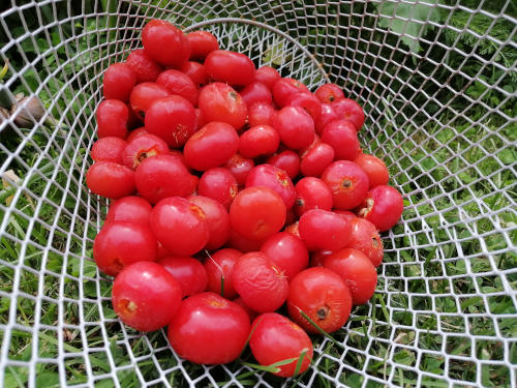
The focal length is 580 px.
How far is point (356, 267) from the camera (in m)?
0.228
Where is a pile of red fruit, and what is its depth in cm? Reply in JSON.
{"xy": [235, 203], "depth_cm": 23.1}
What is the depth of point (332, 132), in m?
0.277
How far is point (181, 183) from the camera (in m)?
0.234
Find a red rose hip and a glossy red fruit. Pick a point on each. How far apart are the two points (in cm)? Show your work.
Red rose hip: at (146, 296), depth ≈ 19.8 cm
Glossy red fruit: at (209, 329), depth ≈ 20.0 cm
Gap across the image ≈ 2.4 cm
Depth gap = 20.0 − 19.8 = 0.2 cm
Straight-line distance = √(gap across the image² + depth gap²) = √(2.4² + 0.2²) = 2.4 cm
